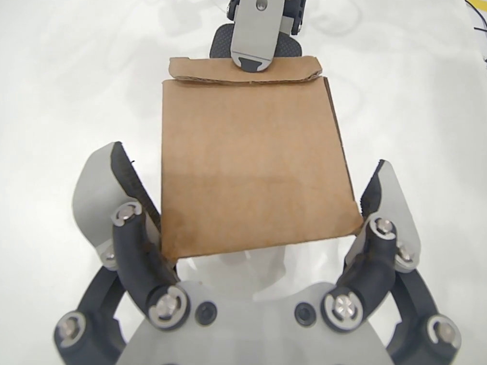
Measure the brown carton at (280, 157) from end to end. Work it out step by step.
Real size ≈ 8.2 cm
Endpoints: (162, 159), (344, 156)
Size in pixels = √((344 − 162)² + (159 − 156)²) = 182 px
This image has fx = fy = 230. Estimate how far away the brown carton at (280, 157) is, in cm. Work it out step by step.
Depth = focal length × real size ÷ size in pixels = 230 × 8.2 ÷ 182 = 10.4 cm
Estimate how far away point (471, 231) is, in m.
0.182
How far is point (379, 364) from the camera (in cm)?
4.8
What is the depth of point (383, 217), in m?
0.086
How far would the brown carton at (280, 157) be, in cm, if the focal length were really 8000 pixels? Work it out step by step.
Depth = focal length × real size ÷ size in pixels = 8000 × 8.2 ÷ 182 = 360.4 cm
